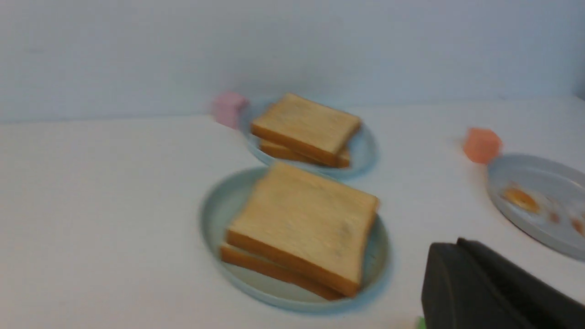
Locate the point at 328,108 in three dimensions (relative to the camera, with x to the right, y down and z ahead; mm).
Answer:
(45, -82, 559)

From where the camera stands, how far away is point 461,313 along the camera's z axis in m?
0.086

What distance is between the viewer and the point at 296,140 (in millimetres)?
484

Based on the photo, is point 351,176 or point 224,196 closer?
point 224,196

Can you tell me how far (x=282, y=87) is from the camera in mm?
624

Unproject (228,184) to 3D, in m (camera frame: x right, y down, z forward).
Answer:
(-0.072, 0.016, 0.446)

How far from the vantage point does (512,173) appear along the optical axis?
1.870ft

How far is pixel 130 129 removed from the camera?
518 millimetres

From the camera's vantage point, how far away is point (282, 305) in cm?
33.3

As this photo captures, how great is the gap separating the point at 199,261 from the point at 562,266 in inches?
14.74

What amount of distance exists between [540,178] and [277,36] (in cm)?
41.3

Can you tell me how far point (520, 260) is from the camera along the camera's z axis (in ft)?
1.417

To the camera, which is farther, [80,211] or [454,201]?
[454,201]

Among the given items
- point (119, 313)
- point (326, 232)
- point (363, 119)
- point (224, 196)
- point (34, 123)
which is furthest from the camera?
point (363, 119)

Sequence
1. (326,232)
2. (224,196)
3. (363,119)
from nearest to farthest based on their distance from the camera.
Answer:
1. (326,232)
2. (224,196)
3. (363,119)

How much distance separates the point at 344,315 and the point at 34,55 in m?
0.450

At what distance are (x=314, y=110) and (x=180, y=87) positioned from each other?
0.187 meters

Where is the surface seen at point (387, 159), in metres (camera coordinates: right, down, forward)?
(0.124, -0.013, 0.554)

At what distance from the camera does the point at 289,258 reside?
334mm

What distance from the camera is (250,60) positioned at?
0.581m

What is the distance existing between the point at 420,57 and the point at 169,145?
431mm

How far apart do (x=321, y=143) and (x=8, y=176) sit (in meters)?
0.327

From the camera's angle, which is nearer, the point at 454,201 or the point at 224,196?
the point at 224,196
